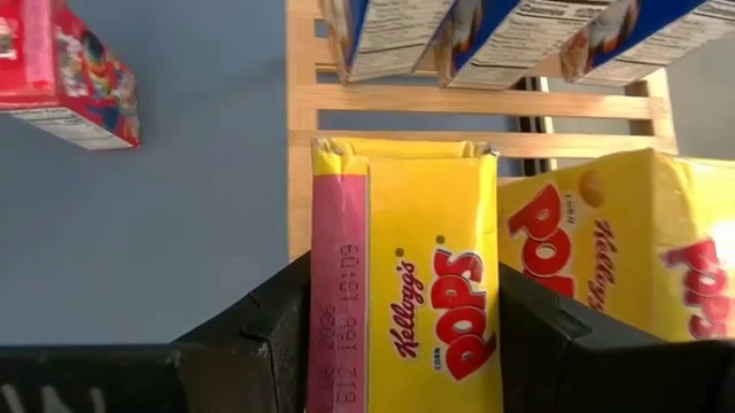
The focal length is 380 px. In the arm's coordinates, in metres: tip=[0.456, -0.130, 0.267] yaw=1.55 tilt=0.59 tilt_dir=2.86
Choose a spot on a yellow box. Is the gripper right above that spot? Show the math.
Yellow box: pixel (409, 299)
Spot straight below the gripper: (401, 268)
Error right in the picture ≈ -0.006 m, after correcting for the viewing angle (in raw pixels, the point is right of the landing spot)
Error up in the picture ≈ -0.007 m
Picture right, in the arm's axes = (cos(yaw), sin(yaw)) = (cos(1.55), sin(1.55)) = (0.021, 1.000)
Picture up, in the arm's axes = (-sin(yaw), cos(yaw)) = (-1.000, 0.021)
Move = error right × picture right + error up × picture up = -0.006 × (0.021, 1.000) + (-0.007) × (-1.000, 0.021) = (0.007, -0.006) m
Target = tip + move = (0.456, -0.130) + (0.007, -0.006) = (0.463, -0.136) m
Length of the move = √(0.007² + (-0.006)²) = 0.009 m
Lined up (within 0.02 m)? 0.009 < 0.02, so yes
